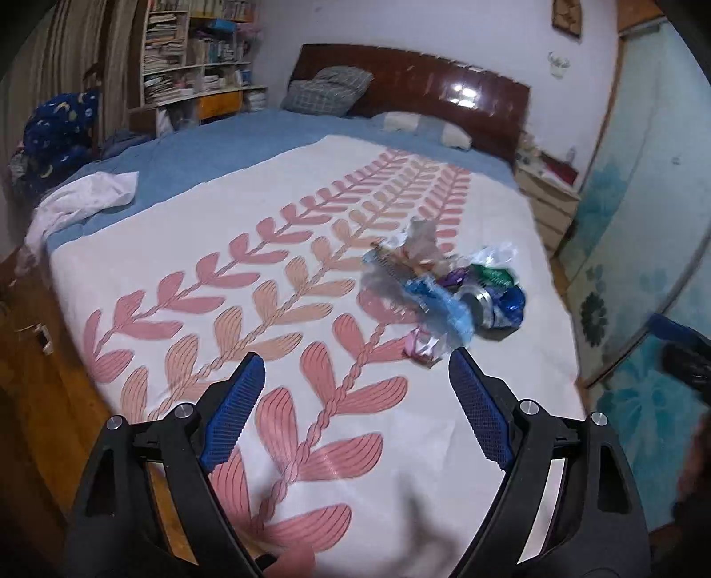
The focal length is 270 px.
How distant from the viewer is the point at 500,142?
1.394 metres

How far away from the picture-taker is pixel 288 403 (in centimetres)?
20.4

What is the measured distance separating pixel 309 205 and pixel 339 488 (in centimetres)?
50.1

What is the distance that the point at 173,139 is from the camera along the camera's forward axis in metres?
0.953

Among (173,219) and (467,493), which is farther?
(173,219)

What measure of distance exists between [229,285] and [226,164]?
0.579 m

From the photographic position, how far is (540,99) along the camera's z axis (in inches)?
46.90

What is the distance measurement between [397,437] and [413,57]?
2.082 meters

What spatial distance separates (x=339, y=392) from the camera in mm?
224

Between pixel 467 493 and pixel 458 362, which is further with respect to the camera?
pixel 467 493

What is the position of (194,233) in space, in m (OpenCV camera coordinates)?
(-0.284, -0.093, 0.419)

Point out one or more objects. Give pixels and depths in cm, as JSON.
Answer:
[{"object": "dark wooden headboard", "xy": [445, 89], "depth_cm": 138.2}, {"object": "crushed can", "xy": [478, 303], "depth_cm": 30.0}, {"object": "pale dresser", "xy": [551, 200], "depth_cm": 129.4}, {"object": "white bedspread", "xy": [400, 467], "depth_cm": 17.2}, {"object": "small pink scrap", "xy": [420, 347], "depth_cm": 28.2}, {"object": "blue sheet", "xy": [213, 142], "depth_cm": 89.6}]

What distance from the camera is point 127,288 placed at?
0.267 metres

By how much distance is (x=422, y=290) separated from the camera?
0.313 m

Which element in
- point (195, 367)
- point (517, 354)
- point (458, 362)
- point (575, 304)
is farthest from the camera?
point (575, 304)

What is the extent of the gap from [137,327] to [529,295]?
55.4cm

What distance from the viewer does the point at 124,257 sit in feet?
1.065

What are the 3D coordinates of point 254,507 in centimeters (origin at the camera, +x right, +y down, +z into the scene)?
(-6.8, 15.1, 13.0)
